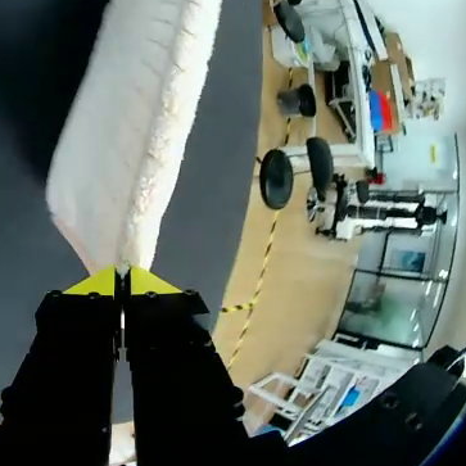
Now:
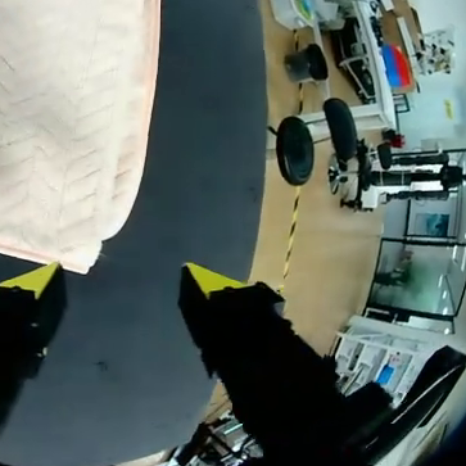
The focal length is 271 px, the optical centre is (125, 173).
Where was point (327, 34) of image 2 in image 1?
[322, 74]
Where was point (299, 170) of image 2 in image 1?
[278, 196]
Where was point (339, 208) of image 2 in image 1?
[314, 236]
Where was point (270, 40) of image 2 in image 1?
[266, 75]
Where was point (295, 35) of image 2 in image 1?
[290, 73]
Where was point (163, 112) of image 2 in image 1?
[191, 147]
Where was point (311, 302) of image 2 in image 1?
[280, 321]
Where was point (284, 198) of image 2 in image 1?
[263, 221]
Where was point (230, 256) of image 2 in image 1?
[222, 249]
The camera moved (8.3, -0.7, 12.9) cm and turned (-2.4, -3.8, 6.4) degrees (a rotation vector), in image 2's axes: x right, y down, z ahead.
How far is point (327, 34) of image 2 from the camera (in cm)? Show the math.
Same point in image 1: (322, 74)
Lens distortion: too large to triangulate
Depth by eye: about 199.3 cm
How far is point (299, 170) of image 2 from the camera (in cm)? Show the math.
Same point in image 1: (278, 196)
Lens distortion: too large to triangulate
Depth by eye: about 102.0 cm
